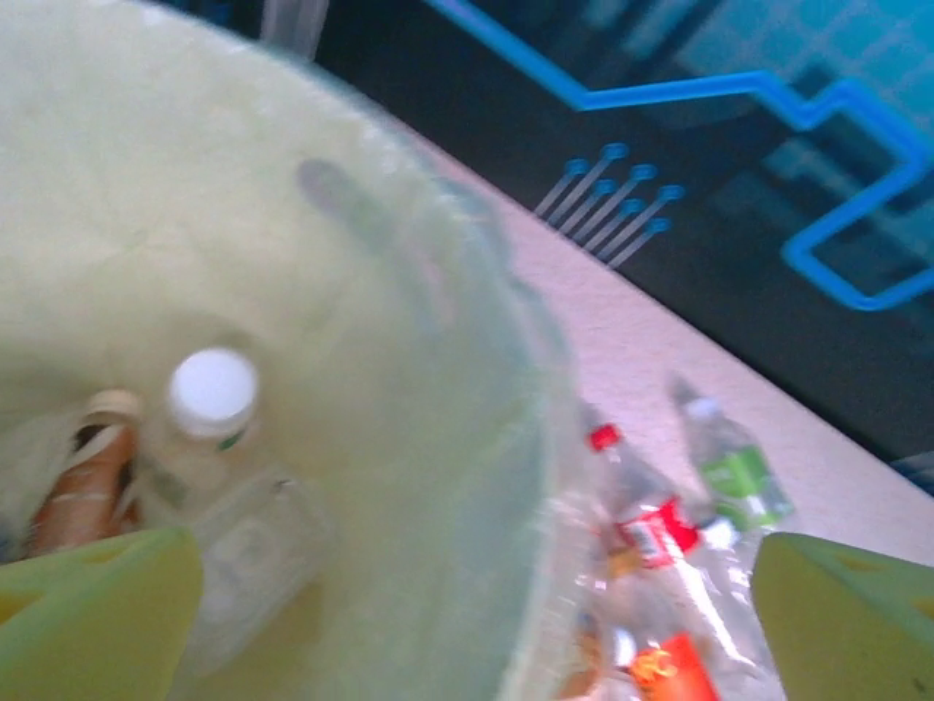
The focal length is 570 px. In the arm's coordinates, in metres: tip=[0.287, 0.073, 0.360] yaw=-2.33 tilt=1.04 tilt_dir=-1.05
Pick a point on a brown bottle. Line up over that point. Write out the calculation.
Brown bottle: pixel (91, 470)
Spot straight below the gripper: (239, 630)
Offset right in the image ≈ -0.105 m
Offset up in the image ≈ 0.081 m
Image right, in the arm's axes = (cos(yaw), sin(yaw)) = (cos(-2.33), sin(-2.33)) = (-0.688, -0.725)
Image up, in the arm's axes = (-sin(yaw), cos(yaw)) = (0.725, -0.688)
Move = offset right × image right + offset up × image up = -0.105 × (-0.688, -0.725) + 0.081 × (0.725, -0.688) = (0.131, 0.020) m
New position = tip + move = (0.287, 0.073) + (0.131, 0.020) = (0.418, 0.093) m
Length of the move = √(0.131² + 0.020²) = 0.133 m
Lined up to begin with (within 0.02 m)? 0.133 ≥ 0.02, so no
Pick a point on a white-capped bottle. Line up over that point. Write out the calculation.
White-capped bottle: pixel (213, 393)
Spot straight below the gripper: (239, 630)
Offset right in the image ≈ -0.046 m
Offset up in the image ≈ 0.095 m
Image right, in the arm's axes = (cos(yaw), sin(yaw)) = (cos(-2.33), sin(-2.33)) = (-0.688, -0.725)
Image up, in the arm's axes = (-sin(yaw), cos(yaw)) = (0.725, -0.688)
Move = offset right × image right + offset up × image up = -0.046 × (-0.688, -0.725) + 0.095 × (0.725, -0.688) = (0.101, -0.032) m
New position = tip + move = (0.287, 0.073) + (0.101, -0.032) = (0.388, 0.041) m
Length of the move = √(0.101² + (-0.032)²) = 0.106 m
Lined up to begin with (within 0.02 m)? 0.106 ≥ 0.02, so no
